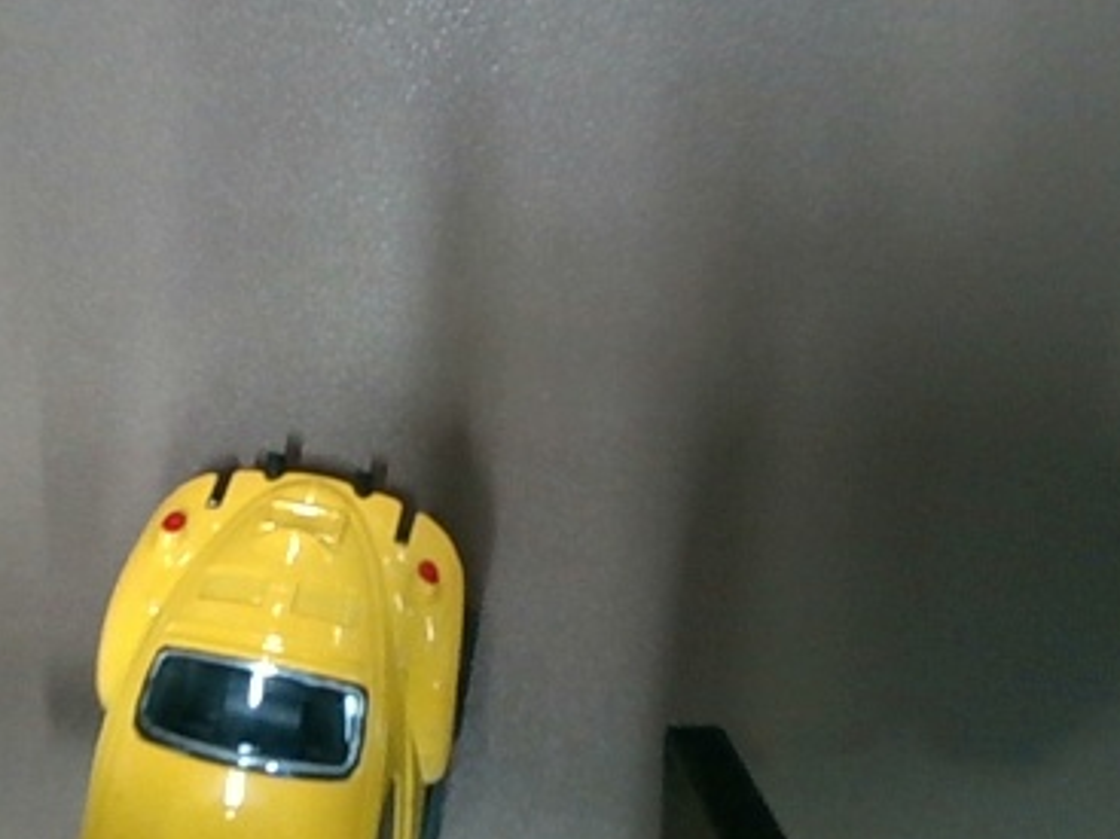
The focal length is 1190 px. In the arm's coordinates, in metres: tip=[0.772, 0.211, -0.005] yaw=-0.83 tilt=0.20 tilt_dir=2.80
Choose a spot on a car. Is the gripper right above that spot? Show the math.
Car: at (276, 764)
Where the gripper would land: (319, 750)
Error right in the picture ≈ 0.002 m
Error up in the picture ≈ 0.016 m
Picture right, in the arm's axes = (cos(yaw), sin(yaw)) = (cos(-0.83), sin(-0.83)) = (0.675, -0.738)
Picture up, in the arm's axes = (-sin(yaw), cos(yaw)) = (0.738, 0.675)
Move = error right * picture right + error up * picture up = 0.002 * (0.675, -0.738) + 0.016 * (0.738, 0.675) = (0.013, 0.009) m
Target = tip + move = (0.772, 0.211) + (0.013, 0.009) = (0.785, 0.220) m
Distance to move = sqrt(0.013^2 + 0.009^2) = 0.016 m
Lined up (within 0.02 m)? 0.016 < 0.02, so yes
